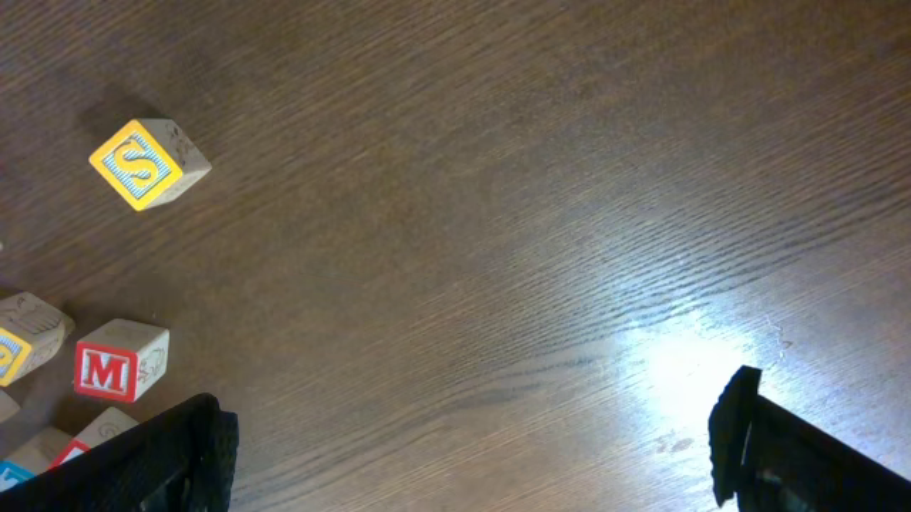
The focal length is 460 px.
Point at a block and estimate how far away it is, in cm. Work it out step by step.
Location: (150, 162)
Endpoints: (117, 191), (185, 132)
Span in pixels = √((185 − 117)² + (191 − 132)²) = 90 px
Real span ≈ 4.1 cm
Depth = focal length × real span ÷ span in pixels = 460 × 4.1 ÷ 90 = 21.0 cm
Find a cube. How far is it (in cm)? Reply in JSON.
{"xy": [36, 327], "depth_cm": 23.7}
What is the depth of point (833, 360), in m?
0.288
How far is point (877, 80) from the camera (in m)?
0.241
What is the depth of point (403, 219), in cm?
25.0
